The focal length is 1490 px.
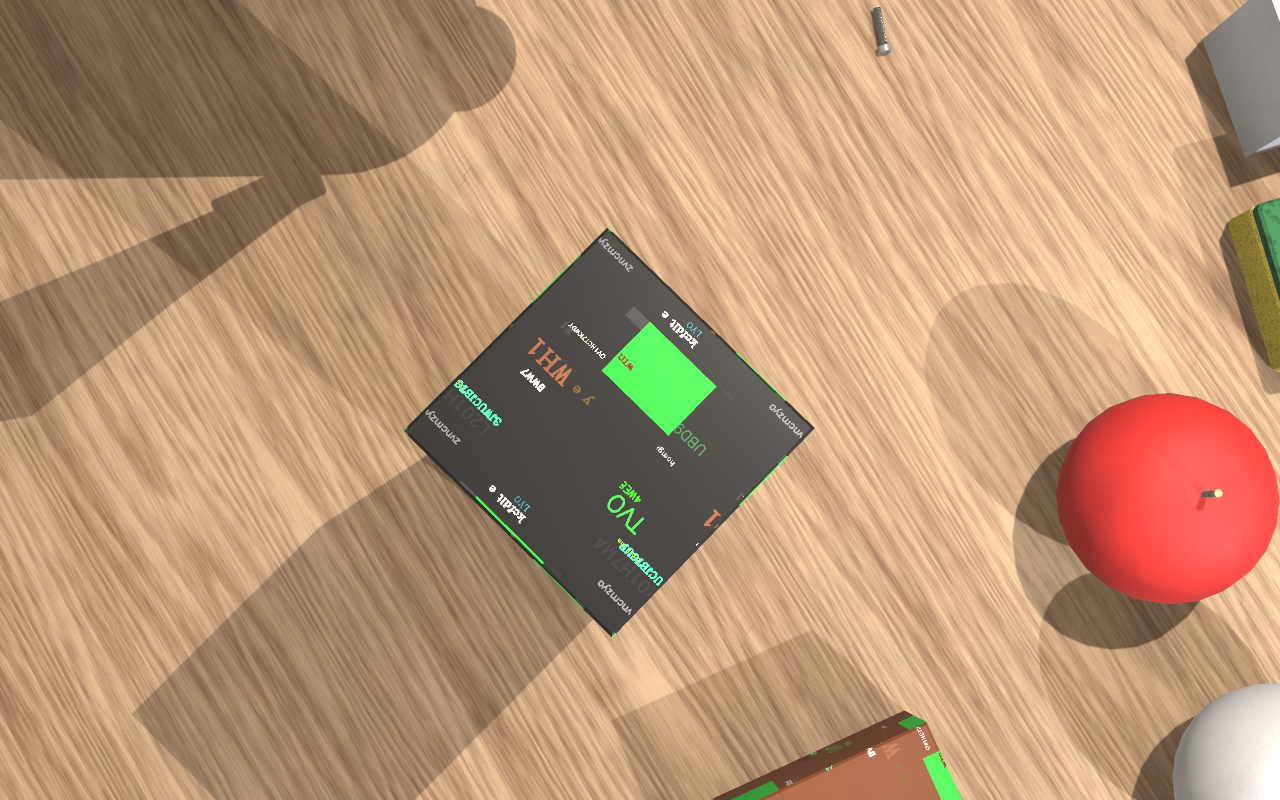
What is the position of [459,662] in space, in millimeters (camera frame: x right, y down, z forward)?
(-63, 91, 517)

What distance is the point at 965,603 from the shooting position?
52.4cm

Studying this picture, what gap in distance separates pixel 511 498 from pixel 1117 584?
240mm

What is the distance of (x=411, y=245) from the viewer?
0.531 m

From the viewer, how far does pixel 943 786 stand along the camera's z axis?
0.482 metres

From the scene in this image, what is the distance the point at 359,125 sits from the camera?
53.5 cm

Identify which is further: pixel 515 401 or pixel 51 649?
pixel 51 649

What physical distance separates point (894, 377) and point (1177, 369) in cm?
10.3

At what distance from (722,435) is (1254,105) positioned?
0.955ft

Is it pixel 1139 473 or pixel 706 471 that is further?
pixel 1139 473

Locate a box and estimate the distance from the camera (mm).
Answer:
(609, 431), 344 mm

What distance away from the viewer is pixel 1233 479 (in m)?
0.467

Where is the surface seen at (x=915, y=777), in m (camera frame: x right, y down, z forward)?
(0.089, 0.122, 0.482)

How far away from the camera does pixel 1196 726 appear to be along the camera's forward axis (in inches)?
19.30

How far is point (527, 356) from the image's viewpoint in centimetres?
34.5

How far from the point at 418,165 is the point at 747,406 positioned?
0.762 feet

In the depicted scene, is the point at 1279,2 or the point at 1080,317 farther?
the point at 1080,317

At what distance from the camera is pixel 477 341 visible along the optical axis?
20.79 inches
